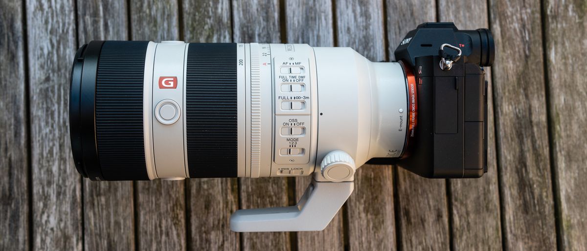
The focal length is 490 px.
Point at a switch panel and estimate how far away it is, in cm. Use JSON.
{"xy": [291, 111], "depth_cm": 29.7}
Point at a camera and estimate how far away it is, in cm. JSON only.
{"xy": [281, 114], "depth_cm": 29.7}
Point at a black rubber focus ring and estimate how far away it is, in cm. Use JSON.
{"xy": [121, 110], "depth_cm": 29.2}
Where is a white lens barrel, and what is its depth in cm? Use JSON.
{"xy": [270, 107], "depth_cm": 29.8}
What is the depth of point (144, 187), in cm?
39.1
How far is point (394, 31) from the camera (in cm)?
40.4
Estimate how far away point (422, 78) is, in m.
0.309
